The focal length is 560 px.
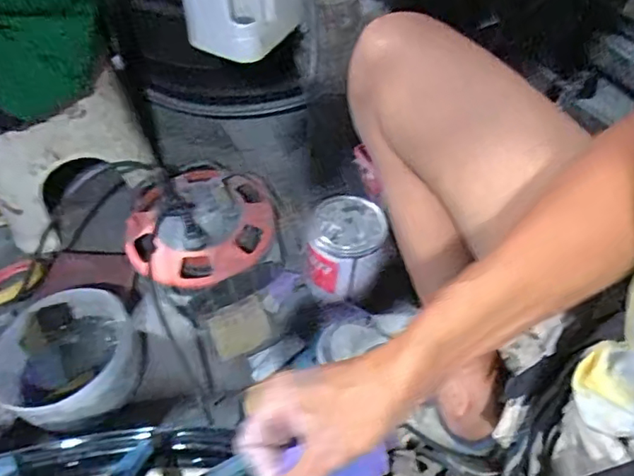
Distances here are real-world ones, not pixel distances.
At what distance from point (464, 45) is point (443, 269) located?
0.214m

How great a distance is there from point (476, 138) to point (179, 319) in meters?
0.474

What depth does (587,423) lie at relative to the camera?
0.356 meters

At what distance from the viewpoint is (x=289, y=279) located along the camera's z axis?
2.637ft

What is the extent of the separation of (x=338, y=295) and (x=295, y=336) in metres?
0.080

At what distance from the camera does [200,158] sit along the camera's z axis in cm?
93.7

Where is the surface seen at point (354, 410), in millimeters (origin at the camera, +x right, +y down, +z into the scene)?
(23, 106, 343)

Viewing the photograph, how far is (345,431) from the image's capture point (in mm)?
340

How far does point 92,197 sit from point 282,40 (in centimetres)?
38.0

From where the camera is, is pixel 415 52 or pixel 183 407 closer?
pixel 415 52

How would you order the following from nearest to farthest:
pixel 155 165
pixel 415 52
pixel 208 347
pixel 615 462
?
1. pixel 615 462
2. pixel 415 52
3. pixel 208 347
4. pixel 155 165

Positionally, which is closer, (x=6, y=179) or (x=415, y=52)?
(x=415, y=52)

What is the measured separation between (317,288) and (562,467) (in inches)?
16.53

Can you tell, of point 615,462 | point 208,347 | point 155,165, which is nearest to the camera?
point 615,462

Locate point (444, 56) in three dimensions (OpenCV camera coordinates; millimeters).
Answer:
(112, -158, 492)

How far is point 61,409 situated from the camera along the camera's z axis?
2.047 feet

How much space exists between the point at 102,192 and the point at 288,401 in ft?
1.957

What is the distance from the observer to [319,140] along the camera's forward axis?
774 millimetres

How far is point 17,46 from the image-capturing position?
63.6cm

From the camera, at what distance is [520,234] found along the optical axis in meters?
0.372

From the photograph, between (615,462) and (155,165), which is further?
(155,165)

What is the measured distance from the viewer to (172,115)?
99.5 centimetres

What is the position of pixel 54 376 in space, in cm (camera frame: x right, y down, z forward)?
(-31.9, 16.9, 70.0)
